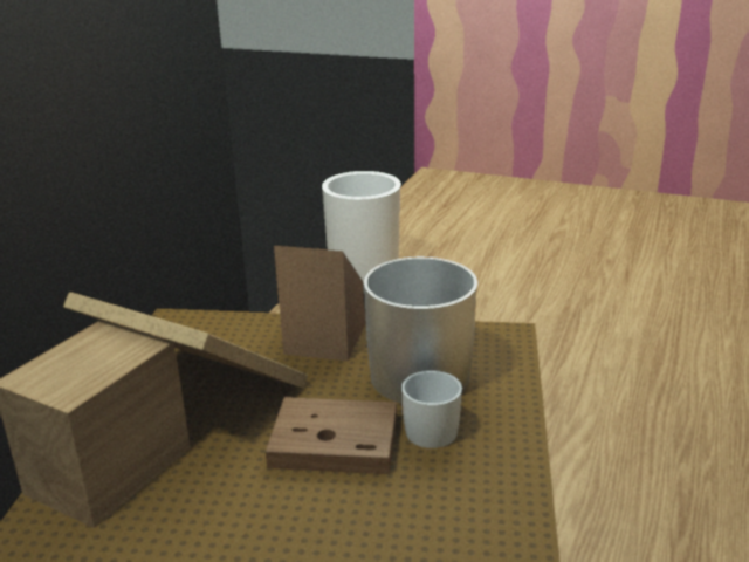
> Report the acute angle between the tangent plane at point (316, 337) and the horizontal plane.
90°
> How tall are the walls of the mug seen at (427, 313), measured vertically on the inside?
9.7cm
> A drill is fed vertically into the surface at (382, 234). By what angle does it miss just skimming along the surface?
2°
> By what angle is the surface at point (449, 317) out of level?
90°
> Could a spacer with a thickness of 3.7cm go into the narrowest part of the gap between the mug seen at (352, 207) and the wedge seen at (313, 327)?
Nope
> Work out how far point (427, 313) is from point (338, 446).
12.9cm
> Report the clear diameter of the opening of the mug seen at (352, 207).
7.5cm
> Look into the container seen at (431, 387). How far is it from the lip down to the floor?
3.9cm
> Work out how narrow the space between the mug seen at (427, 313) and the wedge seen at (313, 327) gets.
0.9cm
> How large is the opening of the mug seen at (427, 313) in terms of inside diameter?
9.4cm
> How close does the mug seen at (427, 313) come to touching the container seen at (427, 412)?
1.2cm
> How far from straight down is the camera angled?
63°
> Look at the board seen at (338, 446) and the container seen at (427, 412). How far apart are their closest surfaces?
0.7cm
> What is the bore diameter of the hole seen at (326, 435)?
1.6cm
